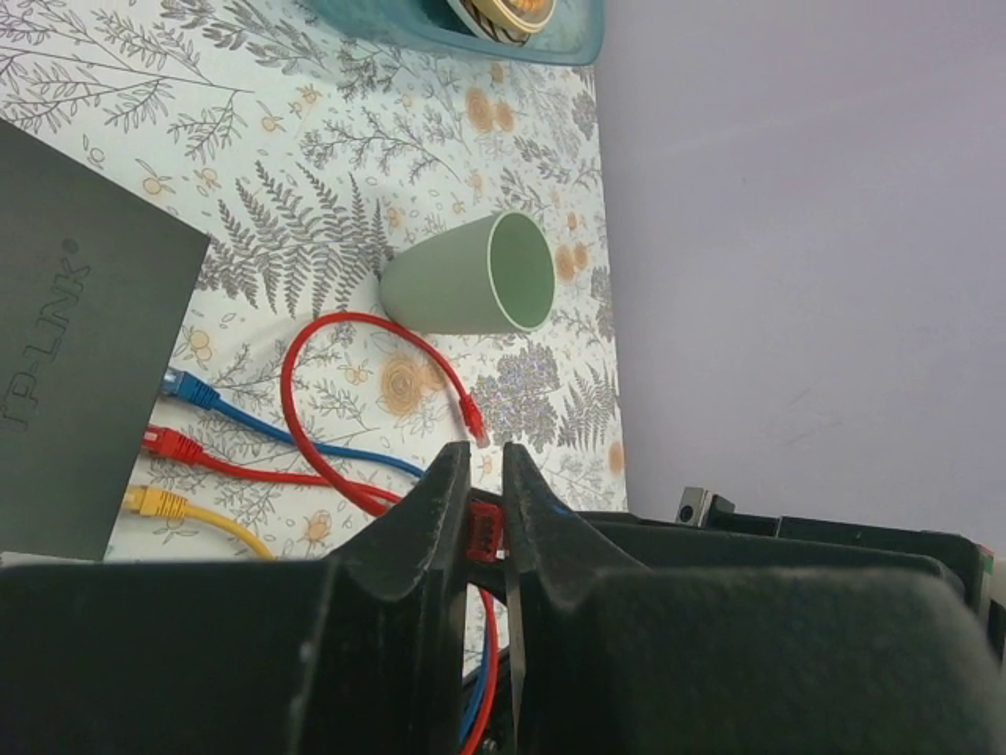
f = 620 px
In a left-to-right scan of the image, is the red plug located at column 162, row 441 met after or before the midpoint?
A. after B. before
B. before
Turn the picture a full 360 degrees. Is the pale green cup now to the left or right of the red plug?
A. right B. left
A. right
